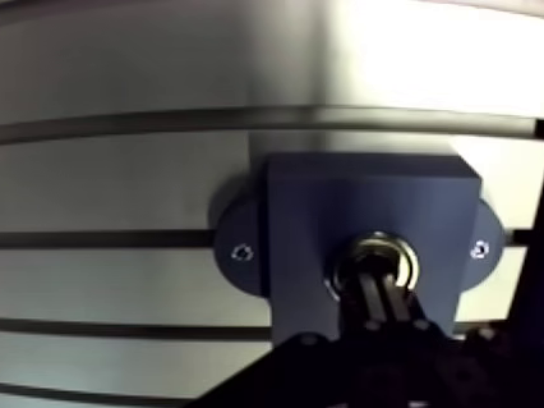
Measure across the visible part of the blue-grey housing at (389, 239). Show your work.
True size ≈ 11.7 cm
Opposite edges: (213, 254), (503, 230)
Apparent size = √((503 − 213)² + (254 − 230)²) = 291 px
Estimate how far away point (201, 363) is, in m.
0.23
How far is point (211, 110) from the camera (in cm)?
17.9
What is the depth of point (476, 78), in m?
0.17
